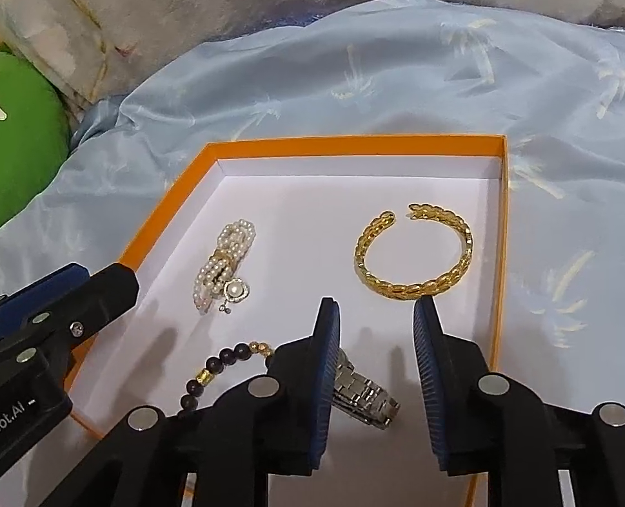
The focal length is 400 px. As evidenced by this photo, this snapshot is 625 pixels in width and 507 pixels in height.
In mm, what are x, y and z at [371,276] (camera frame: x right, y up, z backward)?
(29, -11, -194)

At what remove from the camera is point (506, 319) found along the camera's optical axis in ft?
0.521

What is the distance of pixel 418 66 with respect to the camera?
0.237m

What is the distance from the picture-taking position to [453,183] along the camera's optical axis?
0.216 m

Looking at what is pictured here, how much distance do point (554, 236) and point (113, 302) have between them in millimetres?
203

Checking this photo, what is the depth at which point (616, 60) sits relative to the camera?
175 millimetres

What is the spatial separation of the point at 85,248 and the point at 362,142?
0.240 m

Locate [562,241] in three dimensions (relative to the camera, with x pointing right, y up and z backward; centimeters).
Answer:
(12.3, 0.4, -17.1)

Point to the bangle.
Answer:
(415, 254)

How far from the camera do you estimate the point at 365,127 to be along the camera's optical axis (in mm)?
250

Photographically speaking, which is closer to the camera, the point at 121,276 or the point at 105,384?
the point at 121,276

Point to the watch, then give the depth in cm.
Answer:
[367, 392], 14.4 cm

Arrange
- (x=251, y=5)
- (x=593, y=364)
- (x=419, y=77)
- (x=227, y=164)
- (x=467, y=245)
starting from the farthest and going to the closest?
1. (x=251, y=5)
2. (x=227, y=164)
3. (x=419, y=77)
4. (x=467, y=245)
5. (x=593, y=364)

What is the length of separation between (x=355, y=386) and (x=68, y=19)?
495mm

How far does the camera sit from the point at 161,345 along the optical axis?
0.212m

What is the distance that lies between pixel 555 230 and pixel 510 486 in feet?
0.532

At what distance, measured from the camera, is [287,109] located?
0.295 m

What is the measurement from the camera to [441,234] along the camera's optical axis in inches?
7.80

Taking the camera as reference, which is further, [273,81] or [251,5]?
[251,5]
